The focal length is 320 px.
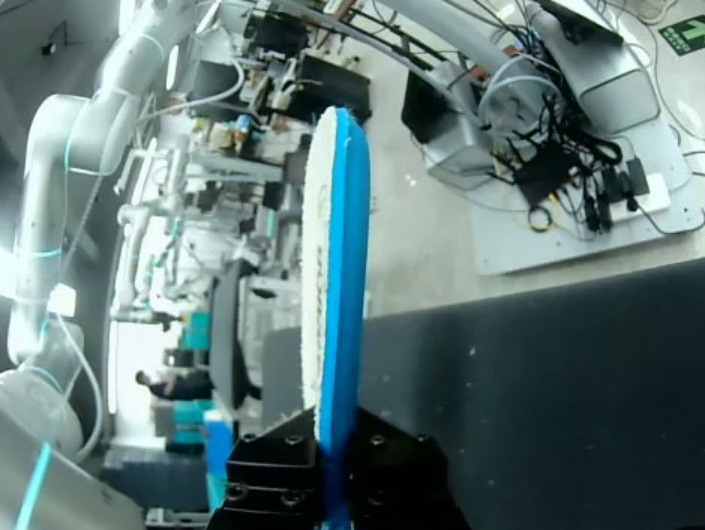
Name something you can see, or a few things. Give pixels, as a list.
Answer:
- insole (339, 258)

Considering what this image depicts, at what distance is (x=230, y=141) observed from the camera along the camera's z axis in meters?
2.383

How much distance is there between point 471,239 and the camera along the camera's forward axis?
1.175m

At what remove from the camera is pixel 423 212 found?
4.791ft

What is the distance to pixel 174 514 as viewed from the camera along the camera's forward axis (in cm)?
261.4

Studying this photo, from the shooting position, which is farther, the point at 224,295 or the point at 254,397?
the point at 224,295

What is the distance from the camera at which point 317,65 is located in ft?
6.427

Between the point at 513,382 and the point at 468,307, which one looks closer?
the point at 513,382

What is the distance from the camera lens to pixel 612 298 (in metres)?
0.150

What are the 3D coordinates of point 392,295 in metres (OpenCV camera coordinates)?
(0.198, 0.148, 1.569)

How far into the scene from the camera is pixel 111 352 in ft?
14.458

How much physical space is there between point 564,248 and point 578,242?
49mm

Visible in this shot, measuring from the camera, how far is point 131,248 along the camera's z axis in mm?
1234

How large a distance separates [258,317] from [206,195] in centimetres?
269.6

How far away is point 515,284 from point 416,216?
662 mm

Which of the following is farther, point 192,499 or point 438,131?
point 192,499

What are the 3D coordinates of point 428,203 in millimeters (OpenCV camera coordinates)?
(354, -292, 1441)

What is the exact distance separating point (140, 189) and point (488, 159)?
5896 millimetres
